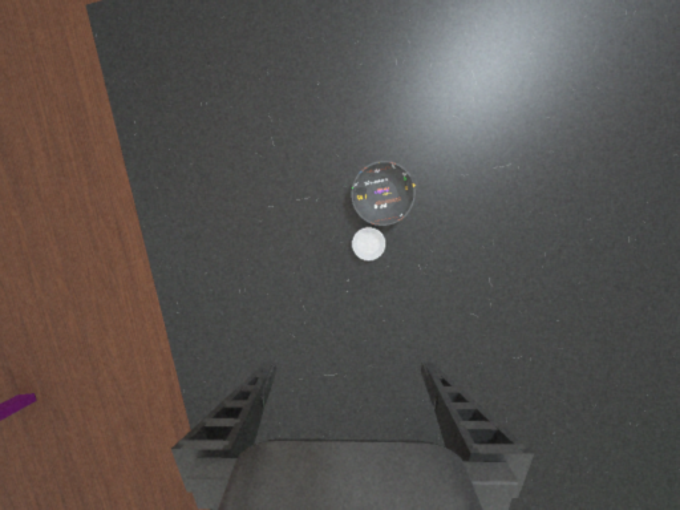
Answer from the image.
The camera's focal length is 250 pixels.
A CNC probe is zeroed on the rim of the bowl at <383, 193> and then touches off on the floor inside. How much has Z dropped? 2 cm.
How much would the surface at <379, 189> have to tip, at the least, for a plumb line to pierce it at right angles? 0°.
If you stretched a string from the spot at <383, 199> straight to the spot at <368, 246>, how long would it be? 8 cm.
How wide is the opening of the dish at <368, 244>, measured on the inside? 5 cm.
